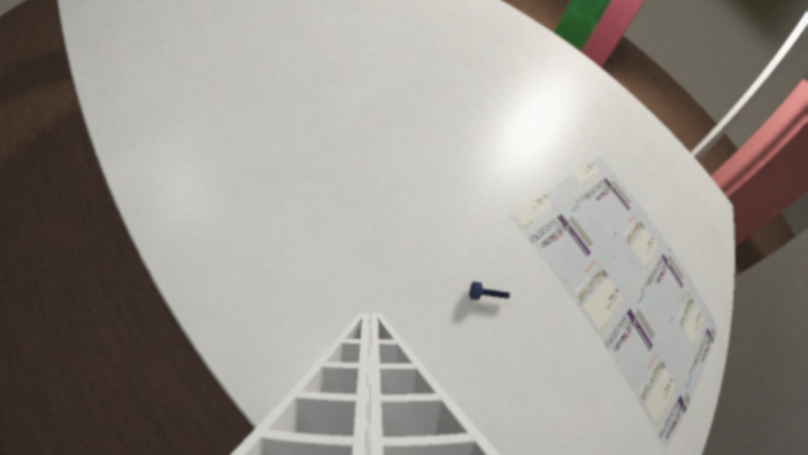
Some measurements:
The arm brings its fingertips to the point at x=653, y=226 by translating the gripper 14 inches right, 0 inches up and 8 inches forward.
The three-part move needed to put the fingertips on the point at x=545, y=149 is 8 inches right, 4 inches up and 9 inches forward.
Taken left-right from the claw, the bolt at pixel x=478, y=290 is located 3 inches right.
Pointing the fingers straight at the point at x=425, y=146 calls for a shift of 2 inches right and 3 inches up.
